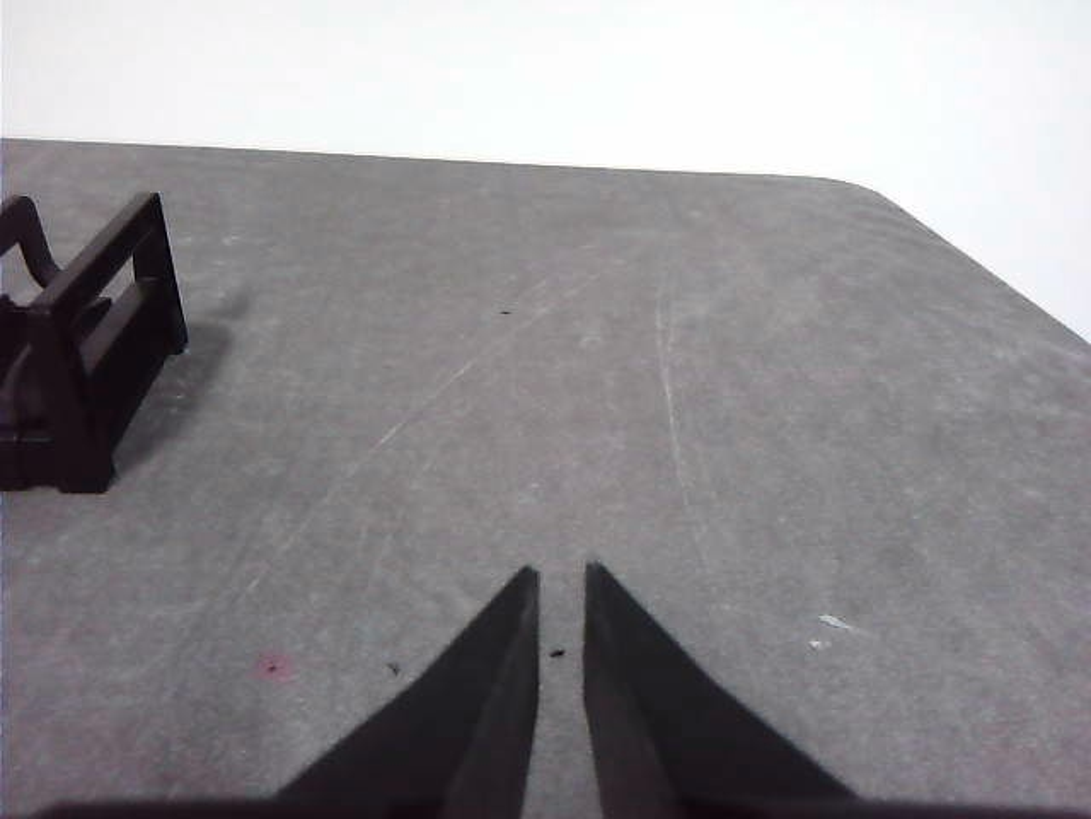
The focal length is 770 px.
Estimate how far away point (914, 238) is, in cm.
64.1
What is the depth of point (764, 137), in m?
0.708
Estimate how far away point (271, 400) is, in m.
0.356
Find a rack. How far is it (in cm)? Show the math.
Location: (87, 359)
Endpoints: (94, 238), (94, 492)
Apparent size = 492 - 238 = 254 px
Physical size ≈ 9.8 cm
Distance from the camera = focal length · physical size / apparent size = 770 · 9.8 / 254 = 29.7 cm
